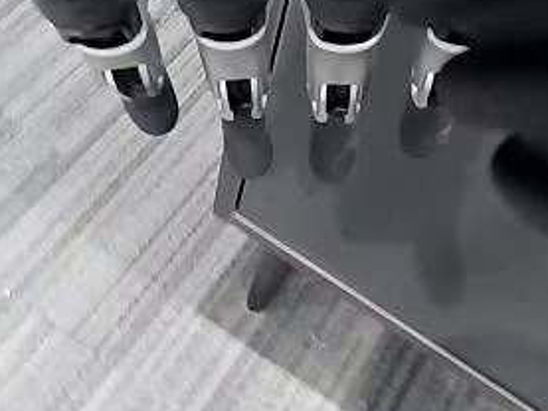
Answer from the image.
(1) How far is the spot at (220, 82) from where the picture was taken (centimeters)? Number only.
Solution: 15
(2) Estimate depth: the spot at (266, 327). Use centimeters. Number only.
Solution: 66
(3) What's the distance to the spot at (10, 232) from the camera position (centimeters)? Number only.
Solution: 65
